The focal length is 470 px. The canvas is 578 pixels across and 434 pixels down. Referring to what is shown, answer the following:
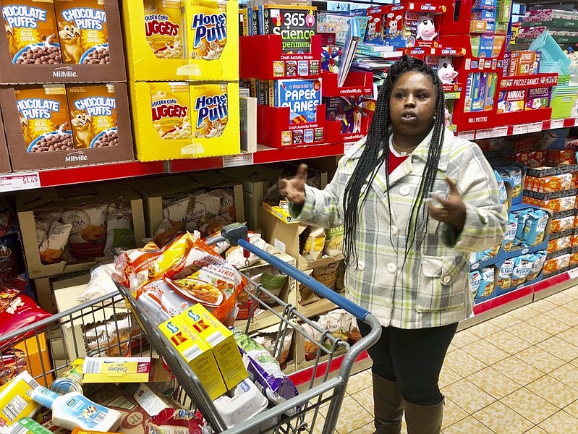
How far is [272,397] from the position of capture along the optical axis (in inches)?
41.8

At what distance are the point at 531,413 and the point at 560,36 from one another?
2729 mm

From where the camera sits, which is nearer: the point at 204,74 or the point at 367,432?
the point at 204,74

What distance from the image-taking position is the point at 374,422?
2.11m

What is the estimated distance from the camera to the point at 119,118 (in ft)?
5.18

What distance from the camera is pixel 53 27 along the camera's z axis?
140cm

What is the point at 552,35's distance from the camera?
3.46 meters

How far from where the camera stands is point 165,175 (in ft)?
7.86

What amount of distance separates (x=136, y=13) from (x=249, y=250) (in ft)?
2.70

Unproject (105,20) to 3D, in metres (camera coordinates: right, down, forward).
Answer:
(-0.57, -0.61, 1.46)

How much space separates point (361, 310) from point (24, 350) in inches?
45.7

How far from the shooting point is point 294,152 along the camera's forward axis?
203 cm

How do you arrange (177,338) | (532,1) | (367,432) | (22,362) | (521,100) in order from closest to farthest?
(177,338) < (22,362) < (367,432) < (521,100) < (532,1)

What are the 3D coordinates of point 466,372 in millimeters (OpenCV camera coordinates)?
(994, 871, 2620)

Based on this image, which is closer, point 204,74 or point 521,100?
point 204,74

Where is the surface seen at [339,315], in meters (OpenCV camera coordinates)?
(0.27, 0.53, 2.50)

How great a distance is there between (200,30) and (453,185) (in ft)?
3.20

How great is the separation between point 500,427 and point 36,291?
2.18 metres

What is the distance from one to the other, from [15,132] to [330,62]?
1333 mm

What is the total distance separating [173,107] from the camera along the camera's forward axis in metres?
1.61

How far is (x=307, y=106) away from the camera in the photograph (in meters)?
2.01

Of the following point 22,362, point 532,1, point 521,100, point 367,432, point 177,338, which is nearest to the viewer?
point 177,338

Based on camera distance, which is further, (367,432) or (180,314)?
(367,432)
